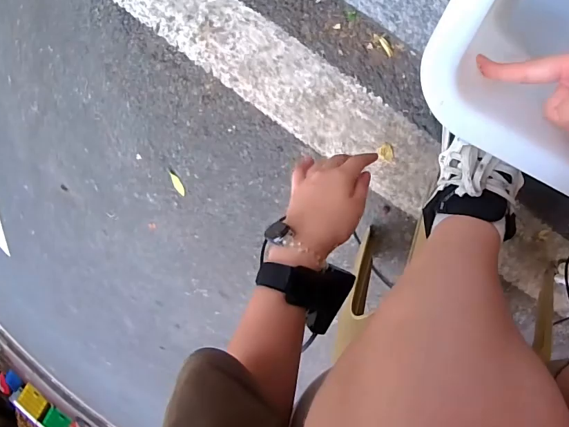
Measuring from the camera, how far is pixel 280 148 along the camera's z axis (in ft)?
2.50

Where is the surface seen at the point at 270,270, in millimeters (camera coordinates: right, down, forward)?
(-14, 51, 384)

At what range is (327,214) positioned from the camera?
400 millimetres

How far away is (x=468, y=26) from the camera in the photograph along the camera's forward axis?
20.5 cm

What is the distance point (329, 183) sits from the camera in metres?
0.43

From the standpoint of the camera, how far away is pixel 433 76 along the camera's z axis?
23.2 centimetres

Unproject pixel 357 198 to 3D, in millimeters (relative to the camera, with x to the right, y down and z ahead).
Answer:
(75, -15, 426)

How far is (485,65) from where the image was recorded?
0.26 m

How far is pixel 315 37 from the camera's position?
600mm

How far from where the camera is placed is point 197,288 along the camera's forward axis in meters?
1.20

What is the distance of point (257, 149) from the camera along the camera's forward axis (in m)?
0.78

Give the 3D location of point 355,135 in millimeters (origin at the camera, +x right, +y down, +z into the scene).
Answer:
(113, -125, 669)
